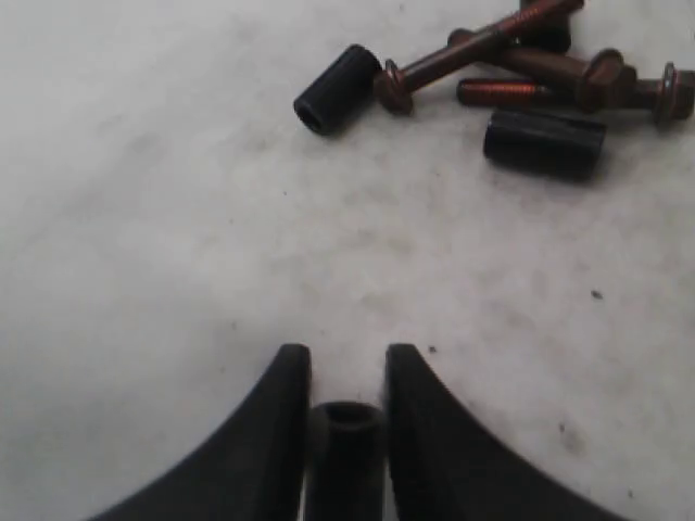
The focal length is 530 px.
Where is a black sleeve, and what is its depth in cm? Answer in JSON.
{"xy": [345, 440], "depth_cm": 10.3}
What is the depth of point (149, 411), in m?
0.164
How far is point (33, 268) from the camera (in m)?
0.202
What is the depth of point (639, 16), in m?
0.201
